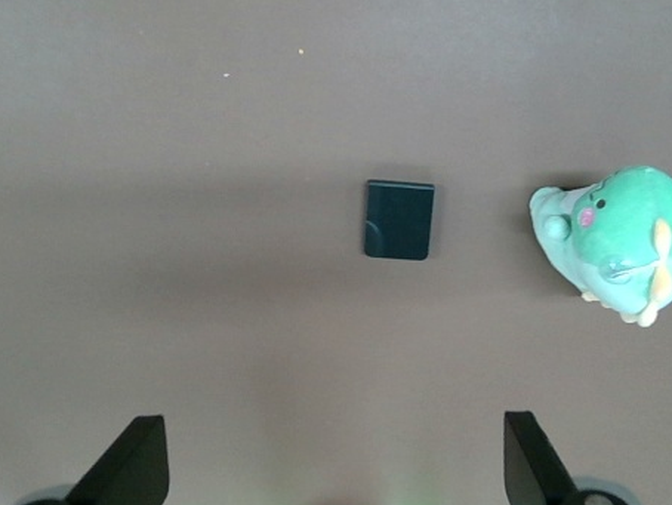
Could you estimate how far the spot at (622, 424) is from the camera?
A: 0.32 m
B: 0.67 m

B

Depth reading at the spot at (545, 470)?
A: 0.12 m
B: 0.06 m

A

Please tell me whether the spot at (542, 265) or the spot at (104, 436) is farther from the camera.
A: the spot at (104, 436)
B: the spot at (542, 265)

A

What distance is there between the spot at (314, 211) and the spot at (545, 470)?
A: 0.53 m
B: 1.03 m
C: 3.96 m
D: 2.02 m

A

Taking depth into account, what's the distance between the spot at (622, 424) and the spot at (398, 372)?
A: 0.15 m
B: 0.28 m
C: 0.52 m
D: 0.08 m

B

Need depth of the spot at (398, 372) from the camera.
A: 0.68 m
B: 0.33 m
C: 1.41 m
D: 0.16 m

A

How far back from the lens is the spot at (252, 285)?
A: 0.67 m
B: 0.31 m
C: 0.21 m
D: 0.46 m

A

